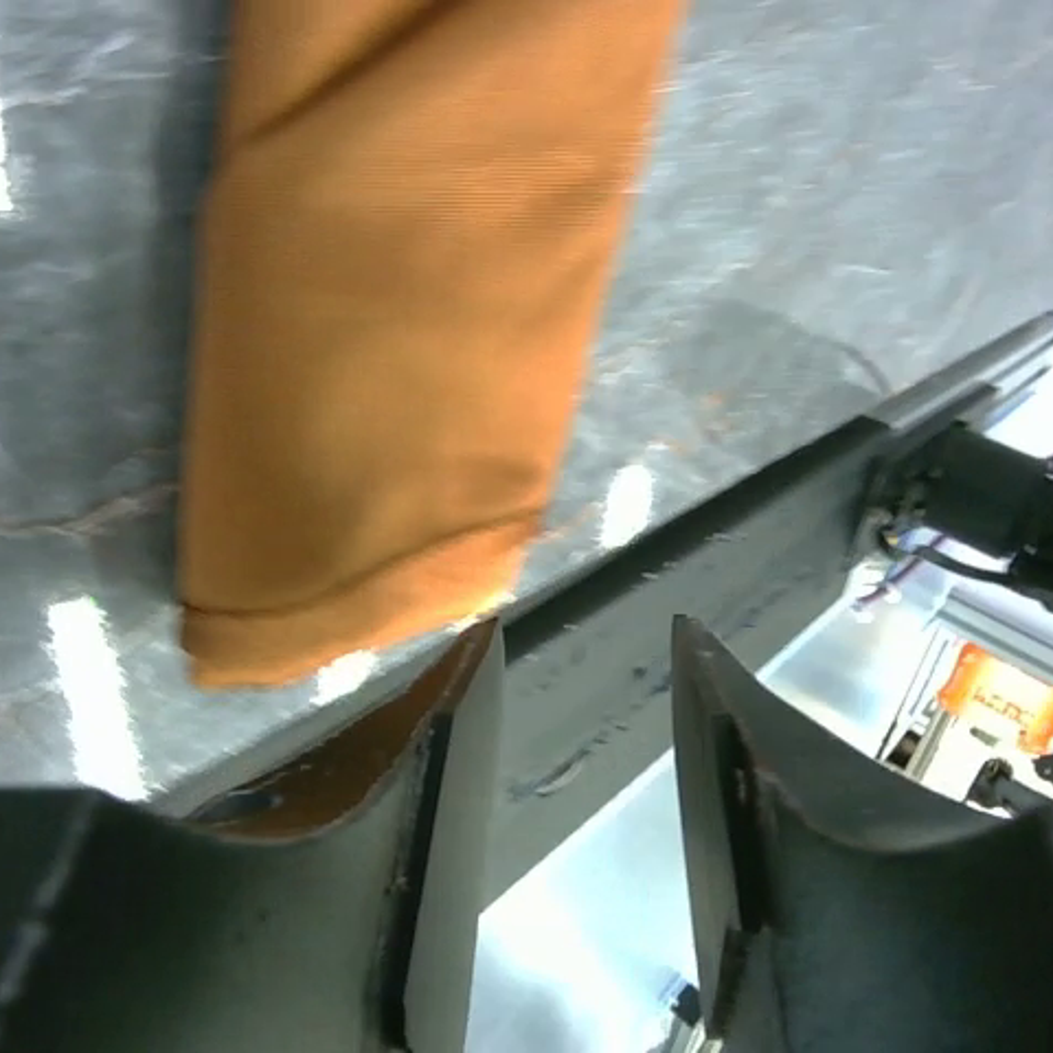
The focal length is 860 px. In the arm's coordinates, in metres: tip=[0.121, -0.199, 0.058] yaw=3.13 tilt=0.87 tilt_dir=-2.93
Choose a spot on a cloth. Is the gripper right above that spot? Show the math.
Cloth: at (428, 159)
Where the gripper would land: (448, 550)
Error right in the image ≈ 0.008 m, ignoring height (the point only appears left of the landing spot because of the viewpoint)
Error up in the image ≈ 0.071 m
Image right, in the arm's axes = (cos(yaw), sin(yaw)) = (cos(3.13), sin(3.13)) = (-1.000, 0.012)
Image up, in the arm's axes = (-sin(yaw), cos(yaw)) = (-0.012, -1.000)
Move = error right × image right + error up × image up = 0.008 × (-1.000, 0.012) + 0.071 × (-0.012, -1.000) = (-0.009, -0.071) m
Goal = tip + move = (0.121, -0.199) + (-0.009, -0.071) = (0.112, -0.270) m
Length of the move = √((-0.009)² + (-0.071)²) = 0.072 m
Lined up (within 0.02 m)? 0.072 ≥ 0.02, so no
